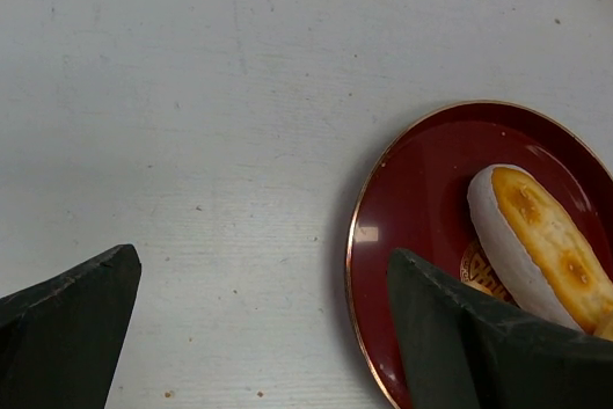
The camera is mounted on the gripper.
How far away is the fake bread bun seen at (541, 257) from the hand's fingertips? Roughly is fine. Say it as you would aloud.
twelve inches
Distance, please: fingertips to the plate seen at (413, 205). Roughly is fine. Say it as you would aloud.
eleven inches
